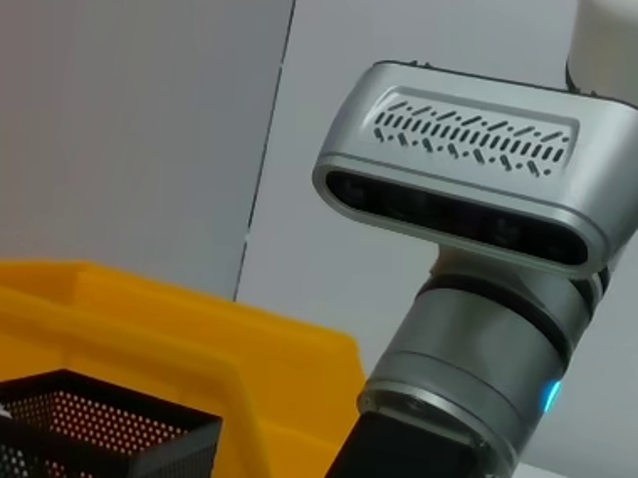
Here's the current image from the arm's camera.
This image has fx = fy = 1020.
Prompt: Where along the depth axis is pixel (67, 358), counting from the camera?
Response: around 0.47 m

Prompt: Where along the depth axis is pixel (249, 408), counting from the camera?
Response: around 0.43 m

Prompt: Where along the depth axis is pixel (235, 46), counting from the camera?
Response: around 0.87 m

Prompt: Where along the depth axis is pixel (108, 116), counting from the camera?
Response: around 0.74 m

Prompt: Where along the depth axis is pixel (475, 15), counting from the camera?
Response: around 0.89 m

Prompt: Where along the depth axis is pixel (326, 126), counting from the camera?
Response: around 0.94 m

